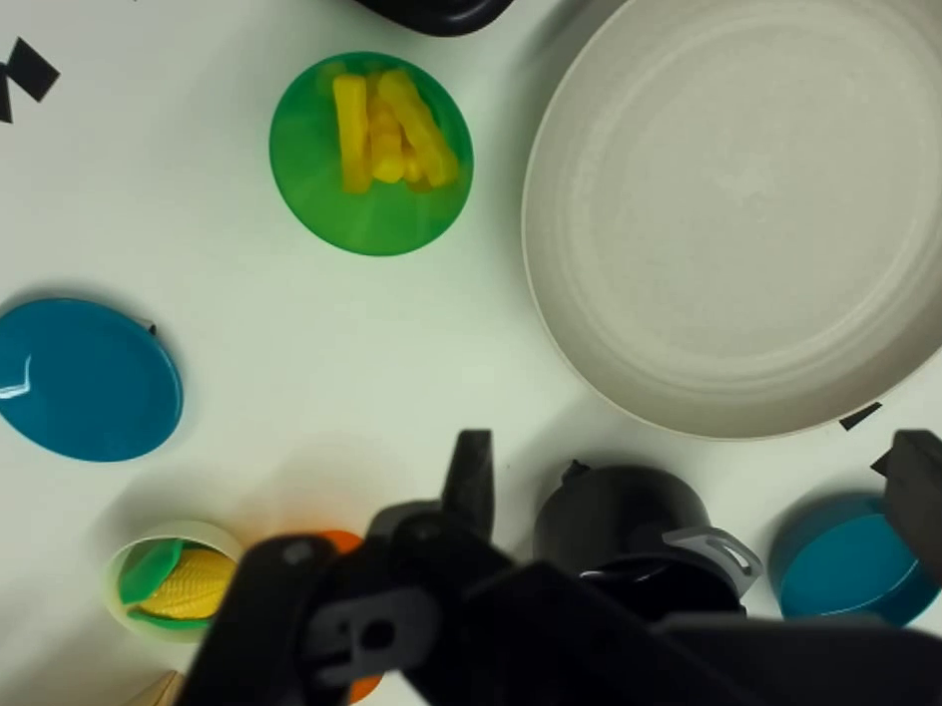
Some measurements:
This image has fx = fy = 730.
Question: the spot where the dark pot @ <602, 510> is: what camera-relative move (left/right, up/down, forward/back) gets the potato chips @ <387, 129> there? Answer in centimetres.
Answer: Right by 9.7 cm, down by 17.9 cm, forward by 8.3 cm.

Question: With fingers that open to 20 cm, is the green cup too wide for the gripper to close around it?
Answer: No.

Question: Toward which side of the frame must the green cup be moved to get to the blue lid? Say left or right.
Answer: Left.

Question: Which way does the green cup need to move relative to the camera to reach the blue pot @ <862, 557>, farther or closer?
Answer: Farther.

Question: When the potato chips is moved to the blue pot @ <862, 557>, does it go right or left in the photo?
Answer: Right.

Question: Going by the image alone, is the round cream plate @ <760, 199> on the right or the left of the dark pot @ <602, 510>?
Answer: Right.

